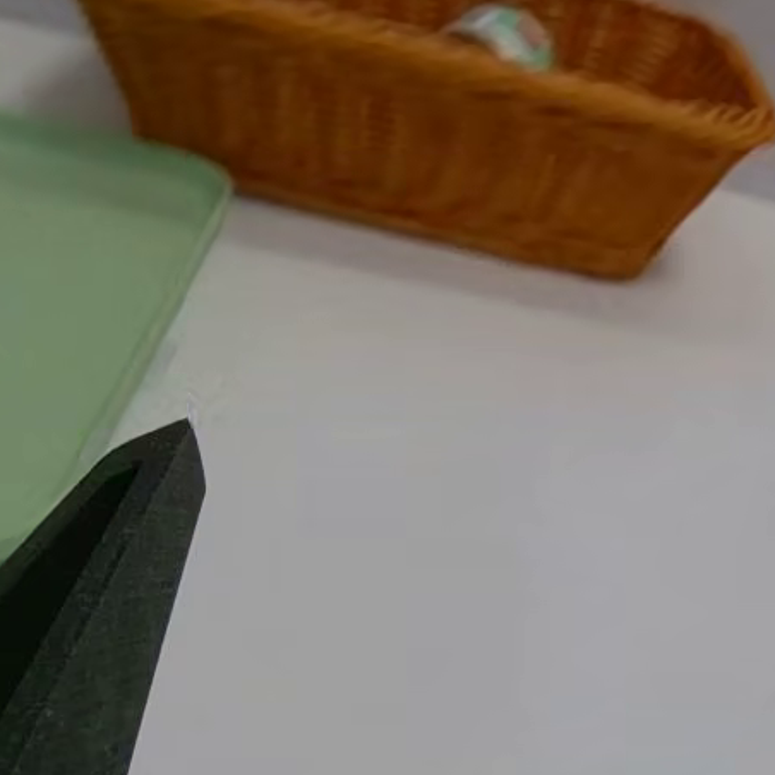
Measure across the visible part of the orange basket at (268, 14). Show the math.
True size: about 25.1 cm
Opposite edges: (80, 4), (731, 166)
Size in the image = sqrt((731 - 80)^2 + (166 - 4)^2) = 671 px
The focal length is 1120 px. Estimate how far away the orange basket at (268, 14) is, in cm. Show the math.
Depth = focal length * true size / size in the image = 1120 * 25.1 / 671 = 41.9 cm
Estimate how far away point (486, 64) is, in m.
0.408
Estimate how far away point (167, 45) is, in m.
0.416
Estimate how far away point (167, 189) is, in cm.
45.1
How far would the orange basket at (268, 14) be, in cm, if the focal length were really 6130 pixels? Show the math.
Depth = focal length * true size / size in the image = 6130 * 25.1 / 671 = 229.3 cm
